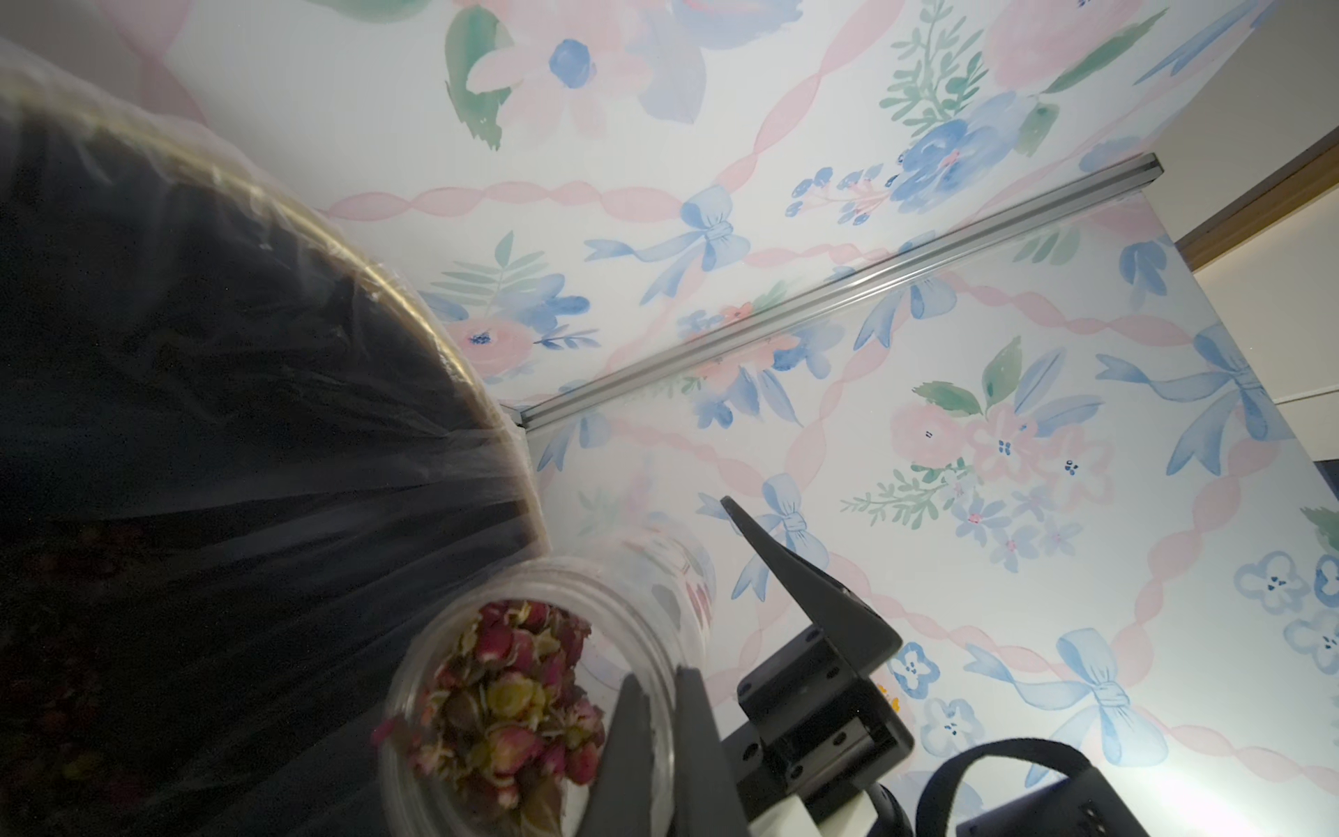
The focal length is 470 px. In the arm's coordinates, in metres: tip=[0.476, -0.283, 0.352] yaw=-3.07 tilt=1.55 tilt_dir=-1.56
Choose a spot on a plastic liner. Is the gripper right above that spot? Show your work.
Plastic liner: at (463, 463)
Going straight down, the gripper lands at: (436, 755)
Gap right in the image ≈ -0.013 m (as if seen from straight overhead; perspective puts the point's pixel right of the landing spot)
Gap up in the image ≈ 0.108 m
Image right, in the arm's axes = (cos(yaw), sin(yaw)) = (cos(-3.07), sin(-3.07)) = (-0.997, -0.072)
Image up, in the arm's axes = (-sin(yaw), cos(yaw)) = (0.072, -0.997)
Move = gap right · image right + gap up · image up = -0.013 · (-0.997, -0.072) + 0.108 · (0.072, -0.997) = (0.021, -0.107) m
Target = tip + move = (0.476, -0.283) + (0.021, -0.107) = (0.497, -0.390) m
Distance to move = √(0.021² + (-0.107)²) = 0.109 m
Lined up (within 0.02 m)? 0.109 ≥ 0.02, so no
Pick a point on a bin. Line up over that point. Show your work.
Bin: at (180, 326)
Going straight down, the gripper lands at: (436, 755)
Gap right in the image ≈ -0.101 m
Gap up in the image ≈ 0.088 m
Image right, in the arm's axes = (cos(yaw), sin(yaw)) = (cos(-3.07), sin(-3.07)) = (-0.997, -0.072)
Image up, in the arm's axes = (-sin(yaw), cos(yaw)) = (0.072, -0.997)
Move = gap right · image right + gap up · image up = -0.101 · (-0.997, -0.072) + 0.088 · (0.072, -0.997) = (0.107, -0.080) m
Target = tip + move = (0.476, -0.283) + (0.107, -0.080) = (0.583, -0.363) m
Distance to move = √(0.107² + (-0.080)²) = 0.134 m
Lined up to begin with (within 0.02 m)? 0.134 ≥ 0.02, so no
